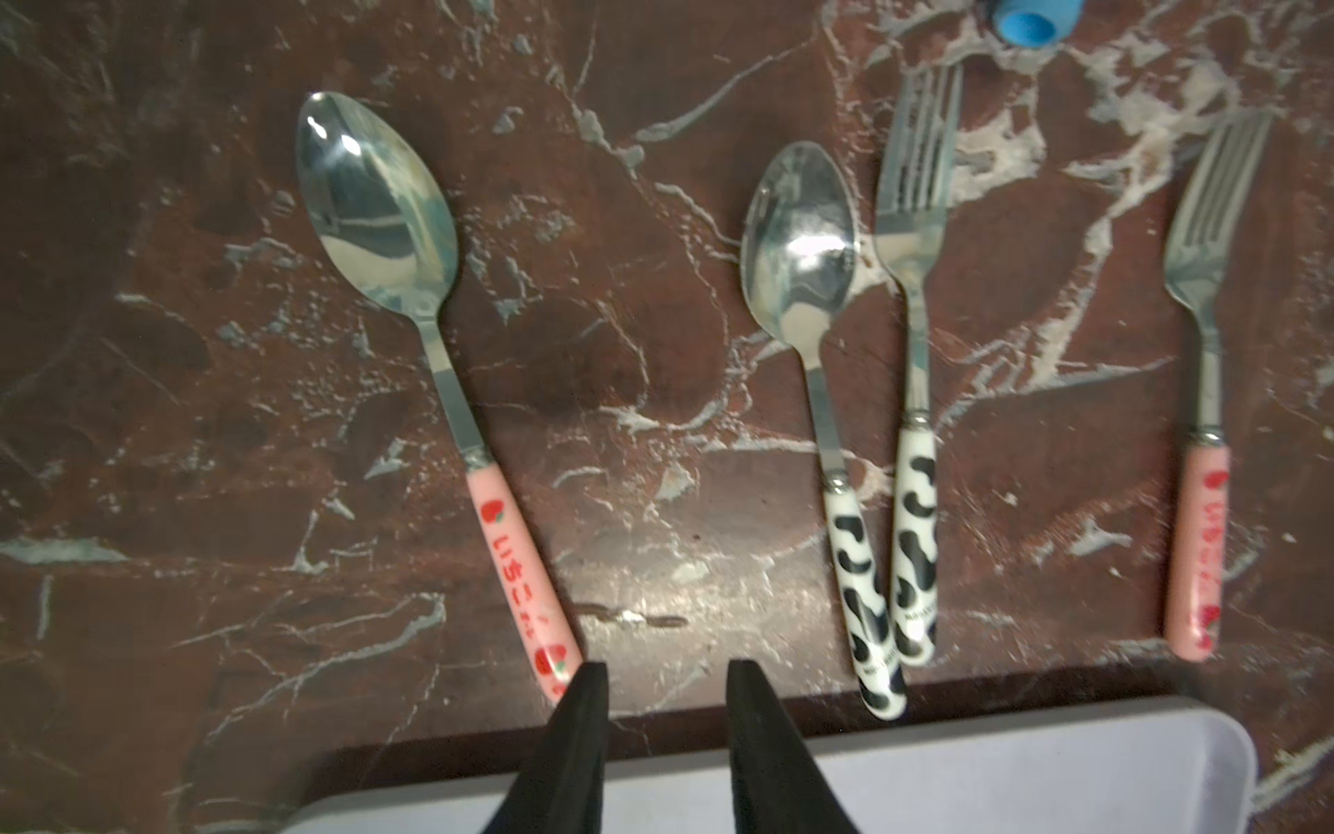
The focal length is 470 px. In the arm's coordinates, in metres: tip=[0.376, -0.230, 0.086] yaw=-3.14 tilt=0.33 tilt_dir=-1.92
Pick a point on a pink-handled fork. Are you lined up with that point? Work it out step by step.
Pink-handled fork: pixel (1203, 376)
Spot straight below the gripper: (642, 537)
Error right in the image: about 0.196 m
Error up in the image: about 0.052 m
Image right, in the arm's axes = (cos(yaw), sin(yaw)) = (cos(-3.14), sin(-3.14)) = (-1.000, -0.002)
Image up, in the arm's axes = (-sin(yaw), cos(yaw)) = (0.002, -1.000)
Move = error right * image right + error up * image up = 0.196 * (-1.000, -0.002) + 0.052 * (0.002, -1.000) = (-0.196, -0.052) m
Goal = tip + move = (0.376, -0.230) + (-0.196, -0.052) = (0.180, -0.282) m
Length of the move = sqrt((-0.196)^2 + (-0.052)^2) = 0.203 m
Lined up (within 0.02 m)? 0.203 >= 0.02, so no
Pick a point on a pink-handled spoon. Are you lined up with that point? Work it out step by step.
Pink-handled spoon: pixel (440, 361)
Spot straight below the gripper: (642, 537)
Error right in the image: about -0.061 m
Error up in the image: about 0.057 m
Image right, in the arm's axes = (cos(yaw), sin(yaw)) = (cos(-3.14), sin(-3.14)) = (-1.000, -0.002)
Image up, in the arm's axes = (-sin(yaw), cos(yaw)) = (0.002, -1.000)
Move = error right * image right + error up * image up = -0.061 * (-1.000, -0.002) + 0.057 * (0.002, -1.000) = (0.061, -0.057) m
Goal = tip + move = (0.376, -0.230) + (0.061, -0.057) = (0.437, -0.287) m
Length of the move = sqrt(0.061^2 + (-0.057)^2) = 0.083 m
Lined up (within 0.02 m)? 0.083 >= 0.02, so no
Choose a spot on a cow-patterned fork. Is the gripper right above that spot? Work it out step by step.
Cow-patterned fork: pixel (913, 346)
Spot straight below the gripper: (642, 537)
Error right in the image: about 0.088 m
Error up in the image: about 0.061 m
Image right, in the arm's axes = (cos(yaw), sin(yaw)) = (cos(-3.14), sin(-3.14)) = (-1.000, -0.002)
Image up, in the arm's axes = (-sin(yaw), cos(yaw)) = (0.002, -1.000)
Move = error right * image right + error up * image up = 0.088 * (-1.000, -0.002) + 0.061 * (0.002, -1.000) = (-0.088, -0.061) m
Goal = tip + move = (0.376, -0.230) + (-0.088, -0.061) = (0.288, -0.291) m
Length of the move = sqrt((-0.088)^2 + (-0.061)^2) = 0.107 m
Lined up (within 0.02 m)? 0.107 >= 0.02, so no
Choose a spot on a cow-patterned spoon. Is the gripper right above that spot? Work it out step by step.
Cow-patterned spoon: pixel (819, 376)
Spot straight below the gripper: (642, 537)
Error right in the image: about 0.058 m
Error up in the image: about 0.052 m
Image right, in the arm's axes = (cos(yaw), sin(yaw)) = (cos(-3.14), sin(-3.14)) = (-1.000, -0.002)
Image up, in the arm's axes = (-sin(yaw), cos(yaw)) = (0.002, -1.000)
Move = error right * image right + error up * image up = 0.058 * (-1.000, -0.002) + 0.052 * (0.002, -1.000) = (-0.058, -0.052) m
Goal = tip + move = (0.376, -0.230) + (-0.058, -0.052) = (0.318, -0.282) m
Length of the move = sqrt((-0.058)^2 + (-0.052)^2) = 0.078 m
Lined up (within 0.02 m)? 0.078 >= 0.02, so no
